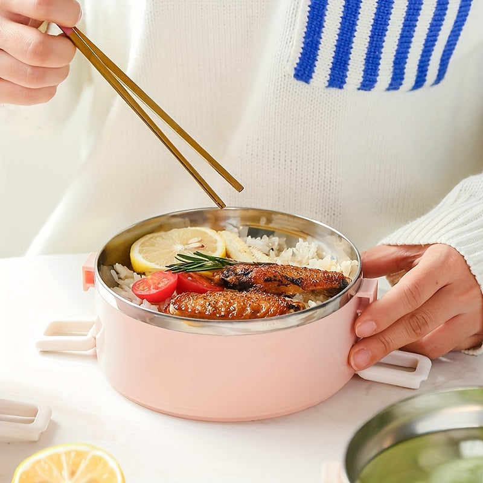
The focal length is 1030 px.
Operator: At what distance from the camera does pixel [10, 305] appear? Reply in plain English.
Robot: 25.6 inches from the camera.
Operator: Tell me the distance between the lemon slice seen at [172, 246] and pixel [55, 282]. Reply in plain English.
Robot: It comes to 4.3 inches.
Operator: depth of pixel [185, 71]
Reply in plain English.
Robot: Estimated at 28.5 inches.
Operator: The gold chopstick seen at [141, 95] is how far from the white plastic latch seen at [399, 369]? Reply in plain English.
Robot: approx 8.4 inches
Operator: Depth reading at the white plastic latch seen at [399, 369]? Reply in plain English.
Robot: The depth is 23.3 inches.
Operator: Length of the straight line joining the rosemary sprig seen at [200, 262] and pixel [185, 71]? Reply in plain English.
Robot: Just about 7.4 inches.
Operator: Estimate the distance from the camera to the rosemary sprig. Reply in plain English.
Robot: The rosemary sprig sits about 23.2 inches away.
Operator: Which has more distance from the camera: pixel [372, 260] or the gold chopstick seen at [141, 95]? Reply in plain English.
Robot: Looks like pixel [372, 260].
